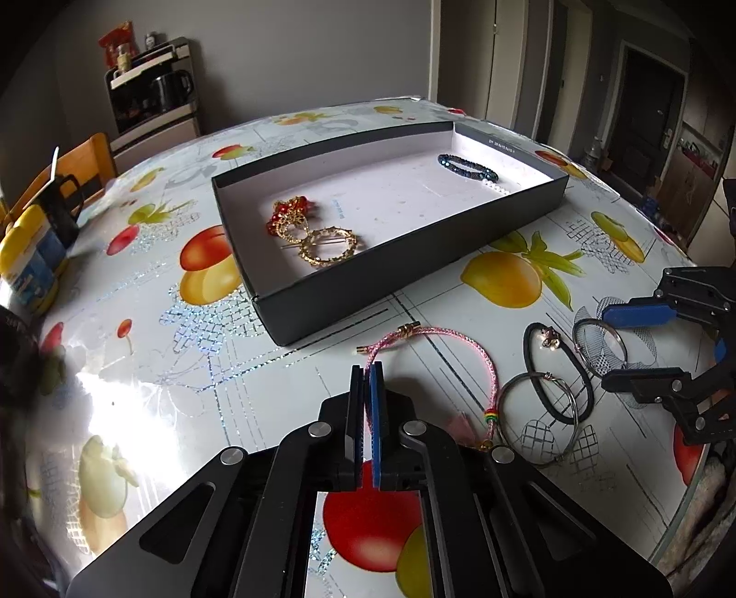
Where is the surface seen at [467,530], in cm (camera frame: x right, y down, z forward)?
(2.0, 4.6, 4.2)

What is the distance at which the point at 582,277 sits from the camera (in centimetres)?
17.4

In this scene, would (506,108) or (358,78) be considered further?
(506,108)

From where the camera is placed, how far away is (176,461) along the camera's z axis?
100 millimetres

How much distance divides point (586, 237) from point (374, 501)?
10.93 inches

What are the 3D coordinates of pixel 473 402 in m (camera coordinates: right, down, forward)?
(0.050, 0.047, 0.122)

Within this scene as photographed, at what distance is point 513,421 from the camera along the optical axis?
0.114 metres

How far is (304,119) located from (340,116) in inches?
2.77

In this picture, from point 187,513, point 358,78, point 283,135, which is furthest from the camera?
point 358,78

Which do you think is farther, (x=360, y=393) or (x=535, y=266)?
(x=535, y=266)

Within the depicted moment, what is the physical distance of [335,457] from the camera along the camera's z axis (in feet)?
0.238

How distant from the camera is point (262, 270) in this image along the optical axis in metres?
0.177

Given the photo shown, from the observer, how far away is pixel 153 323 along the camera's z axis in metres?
0.155

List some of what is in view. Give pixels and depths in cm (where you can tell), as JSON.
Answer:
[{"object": "pink bracelet", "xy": [465, 343]}, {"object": "gold ring brooch", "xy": [329, 245]}, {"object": "dark tray", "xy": [414, 272], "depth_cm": 16.3}, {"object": "dark blue bead bracelet", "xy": [468, 167]}]

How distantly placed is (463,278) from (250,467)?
157 millimetres

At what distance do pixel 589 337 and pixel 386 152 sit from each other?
265mm

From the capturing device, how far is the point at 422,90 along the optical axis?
1321 millimetres

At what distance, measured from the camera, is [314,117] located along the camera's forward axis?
46.0cm
